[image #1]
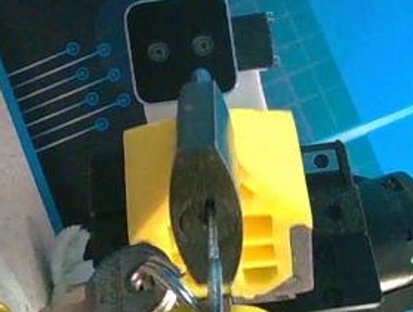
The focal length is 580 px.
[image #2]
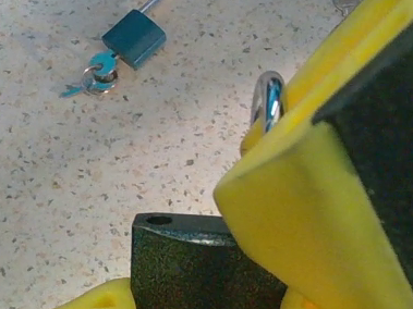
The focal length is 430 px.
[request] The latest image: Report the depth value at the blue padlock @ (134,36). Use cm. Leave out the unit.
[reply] 22.1
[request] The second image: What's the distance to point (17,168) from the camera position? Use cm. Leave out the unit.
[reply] 21.1
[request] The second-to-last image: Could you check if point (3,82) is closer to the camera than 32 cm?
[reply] No.
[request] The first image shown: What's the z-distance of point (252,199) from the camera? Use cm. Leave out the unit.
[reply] 14.6
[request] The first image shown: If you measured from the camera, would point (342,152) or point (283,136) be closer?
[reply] point (283,136)
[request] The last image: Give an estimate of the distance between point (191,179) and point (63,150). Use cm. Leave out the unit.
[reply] 6.7
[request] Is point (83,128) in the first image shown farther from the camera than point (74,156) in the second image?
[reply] Yes.
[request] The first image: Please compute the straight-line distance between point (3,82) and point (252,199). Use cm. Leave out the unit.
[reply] 68.9
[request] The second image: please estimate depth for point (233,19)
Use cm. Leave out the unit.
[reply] 23.9
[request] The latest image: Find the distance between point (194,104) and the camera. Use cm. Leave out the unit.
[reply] 22.6
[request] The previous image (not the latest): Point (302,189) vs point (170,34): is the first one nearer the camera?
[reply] Yes.
